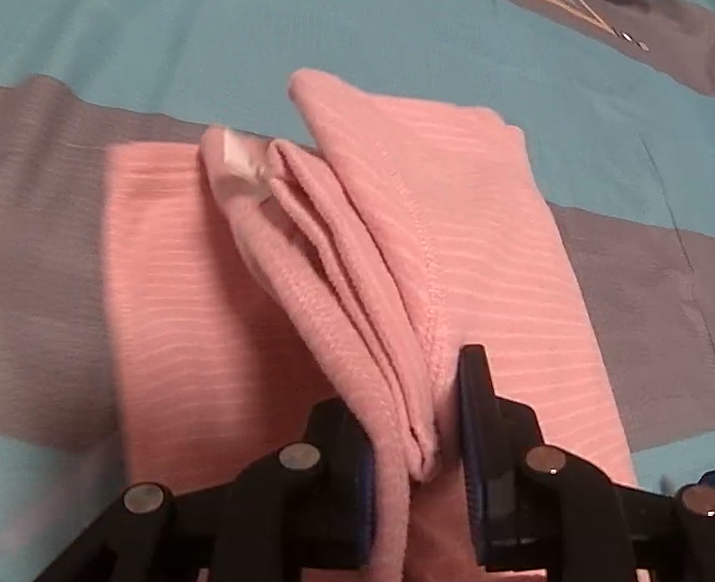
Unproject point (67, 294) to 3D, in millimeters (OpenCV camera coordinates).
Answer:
(-118, 5, 184)

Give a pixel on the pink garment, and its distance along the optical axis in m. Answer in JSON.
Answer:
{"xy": [343, 287], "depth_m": 0.119}

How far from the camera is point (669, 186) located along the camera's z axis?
0.374m

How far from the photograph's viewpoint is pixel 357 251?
119mm

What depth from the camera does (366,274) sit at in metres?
0.117

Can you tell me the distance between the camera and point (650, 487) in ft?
0.761

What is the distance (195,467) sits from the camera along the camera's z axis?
16.5 cm

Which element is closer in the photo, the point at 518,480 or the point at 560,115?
the point at 518,480

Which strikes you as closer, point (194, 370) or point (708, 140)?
point (194, 370)

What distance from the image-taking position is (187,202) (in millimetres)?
196

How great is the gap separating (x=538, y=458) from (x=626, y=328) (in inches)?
9.46

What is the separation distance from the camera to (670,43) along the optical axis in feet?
1.768

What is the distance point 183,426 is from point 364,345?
0.304 feet

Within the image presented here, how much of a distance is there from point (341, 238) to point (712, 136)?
1.836ft

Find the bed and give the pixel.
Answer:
(9,17)

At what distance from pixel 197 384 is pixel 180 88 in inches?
6.41

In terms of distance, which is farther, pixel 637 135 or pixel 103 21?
pixel 637 135

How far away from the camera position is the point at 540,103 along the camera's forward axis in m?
0.360

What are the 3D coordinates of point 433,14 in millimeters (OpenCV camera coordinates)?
(56, -220, 365)
